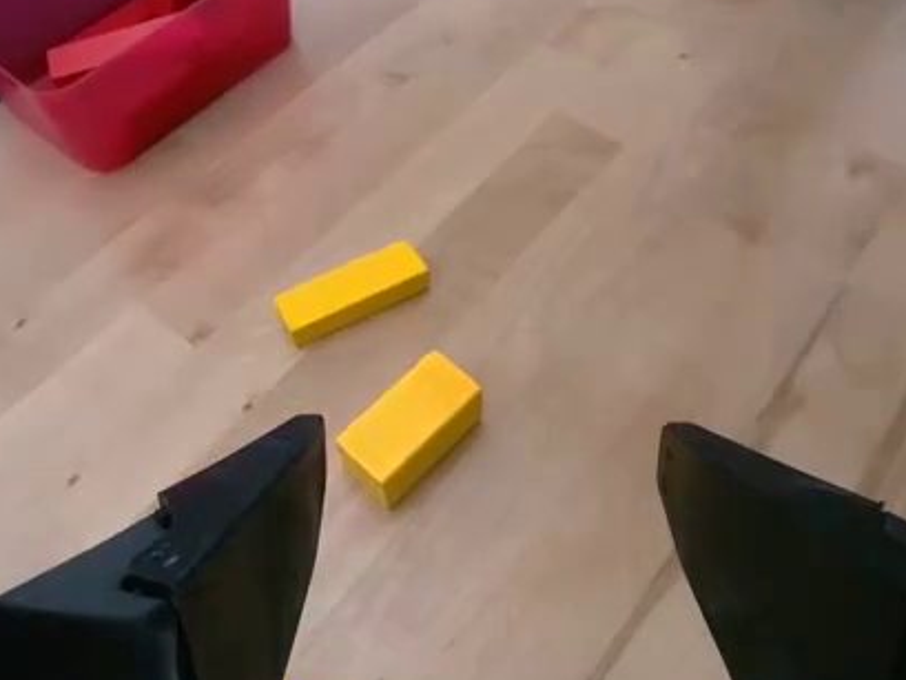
* **the yellow block at (421, 417)_width:** 37 mm
* **distance camera to the yellow block at (421, 417):** 302 mm
* **the yellow block at (421, 417) actual length:** 62 mm
* **camera depth of the red bin at (116, 109):** 404 mm
